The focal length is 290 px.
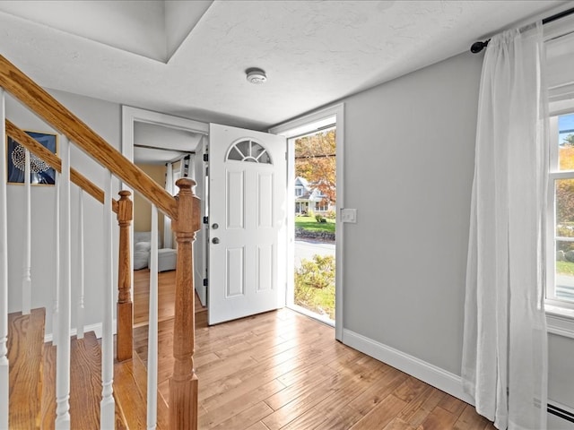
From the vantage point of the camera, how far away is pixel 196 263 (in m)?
3.99

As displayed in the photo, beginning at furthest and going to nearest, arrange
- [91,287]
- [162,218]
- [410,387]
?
[162,218] → [91,287] → [410,387]

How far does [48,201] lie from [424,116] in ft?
9.78

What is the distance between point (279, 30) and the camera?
1603mm

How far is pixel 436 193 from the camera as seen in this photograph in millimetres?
1964

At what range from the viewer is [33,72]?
2084 millimetres

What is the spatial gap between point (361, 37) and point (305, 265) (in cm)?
330

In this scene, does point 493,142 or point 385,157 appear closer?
point 493,142

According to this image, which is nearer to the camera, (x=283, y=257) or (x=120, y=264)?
(x=120, y=264)

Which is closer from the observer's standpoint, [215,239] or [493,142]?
[493,142]

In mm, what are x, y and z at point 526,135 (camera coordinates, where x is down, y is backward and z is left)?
(-410, -1501, -1240)

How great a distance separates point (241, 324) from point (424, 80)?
266 cm

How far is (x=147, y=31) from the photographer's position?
6.22 ft

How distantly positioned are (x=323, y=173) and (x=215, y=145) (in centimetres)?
173

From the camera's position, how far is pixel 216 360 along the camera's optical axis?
2.25 metres

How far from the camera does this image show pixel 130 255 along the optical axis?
1770mm

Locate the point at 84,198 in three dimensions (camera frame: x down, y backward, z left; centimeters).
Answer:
(-15, -255, 178)

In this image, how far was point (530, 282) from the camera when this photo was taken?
148cm

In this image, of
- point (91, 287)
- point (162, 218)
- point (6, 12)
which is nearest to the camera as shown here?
point (6, 12)

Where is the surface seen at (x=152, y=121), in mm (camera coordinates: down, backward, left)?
(-920, -2852, 1317)

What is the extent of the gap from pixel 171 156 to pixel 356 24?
4800mm

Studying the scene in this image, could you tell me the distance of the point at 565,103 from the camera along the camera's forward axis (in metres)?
1.54

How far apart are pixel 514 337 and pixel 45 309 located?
2615mm
